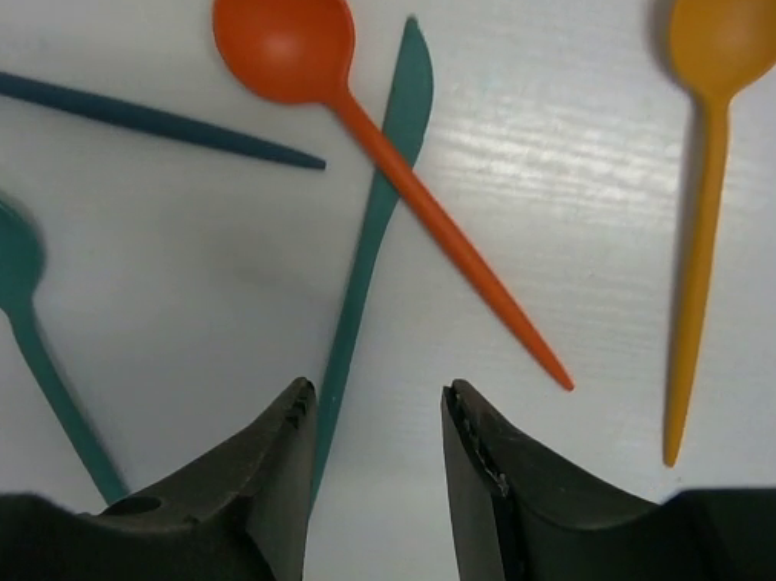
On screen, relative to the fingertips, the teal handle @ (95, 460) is lower.
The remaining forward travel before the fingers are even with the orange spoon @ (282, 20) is 0.105 meters.
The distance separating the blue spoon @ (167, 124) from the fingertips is 0.118 meters.
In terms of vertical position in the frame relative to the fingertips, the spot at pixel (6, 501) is further down.
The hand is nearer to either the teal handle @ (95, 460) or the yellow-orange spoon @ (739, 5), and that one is the teal handle.
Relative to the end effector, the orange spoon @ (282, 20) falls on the left.
